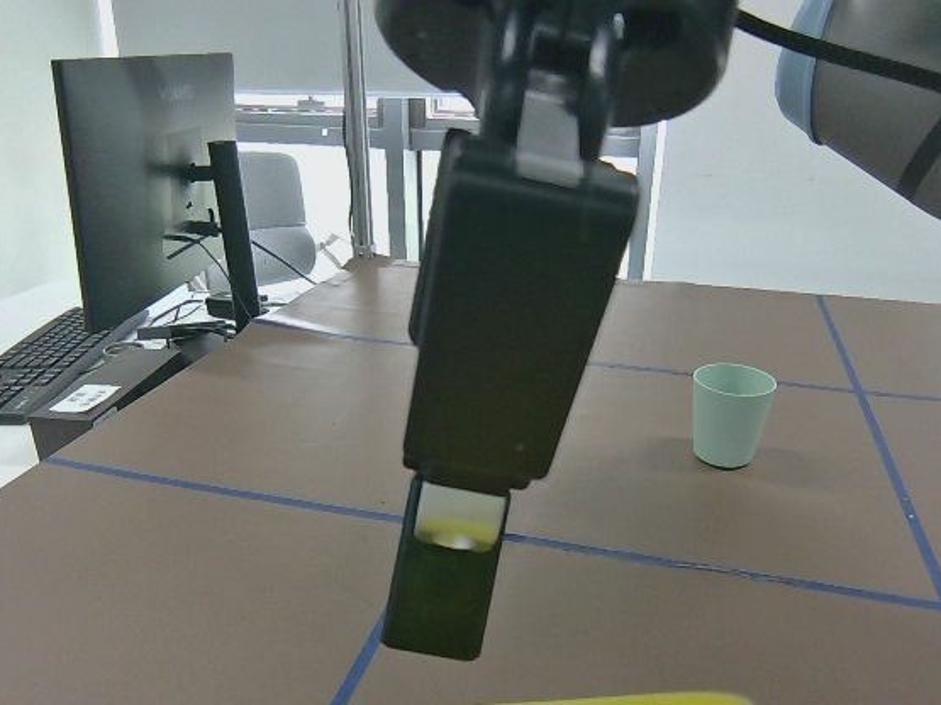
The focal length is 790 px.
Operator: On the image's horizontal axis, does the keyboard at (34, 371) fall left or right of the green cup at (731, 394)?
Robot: left
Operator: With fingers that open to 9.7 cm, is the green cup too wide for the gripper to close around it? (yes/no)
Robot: no
